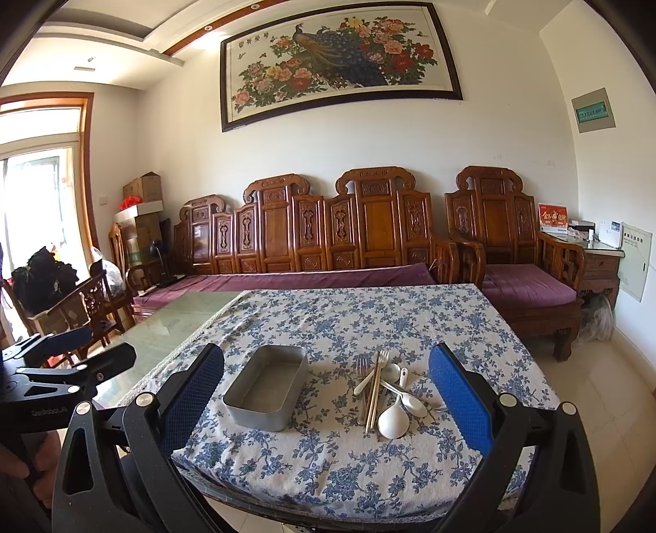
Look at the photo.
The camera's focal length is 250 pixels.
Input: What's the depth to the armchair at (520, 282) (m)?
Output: 1.020
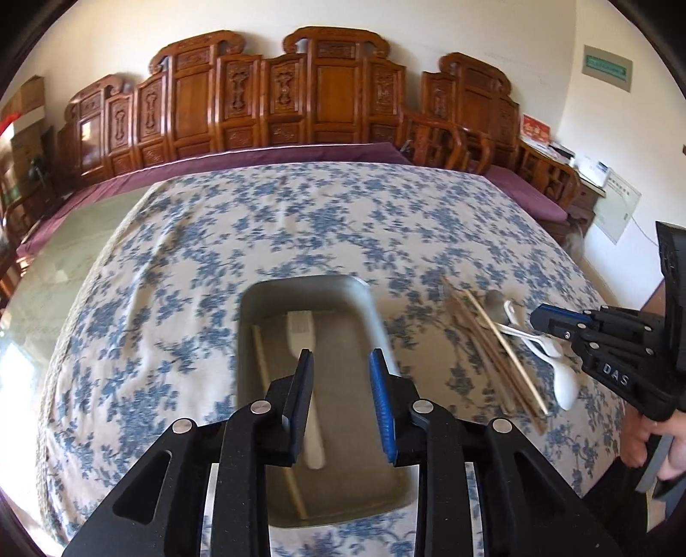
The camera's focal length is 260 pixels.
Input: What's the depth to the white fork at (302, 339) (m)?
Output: 0.255
